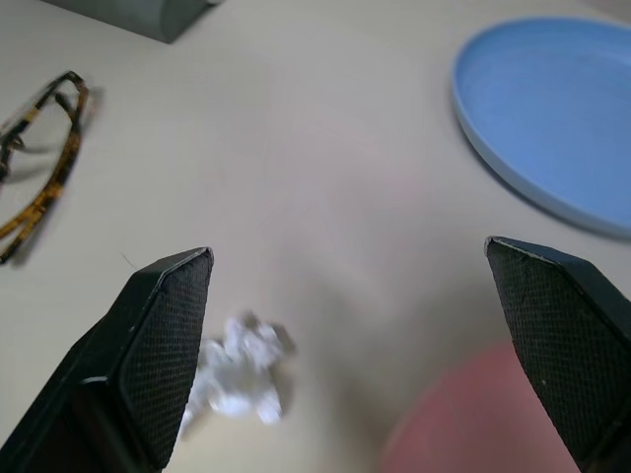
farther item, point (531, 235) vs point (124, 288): Point (531, 235)
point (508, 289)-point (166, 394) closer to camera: Point (166, 394)
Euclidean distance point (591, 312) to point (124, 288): 8.0 cm
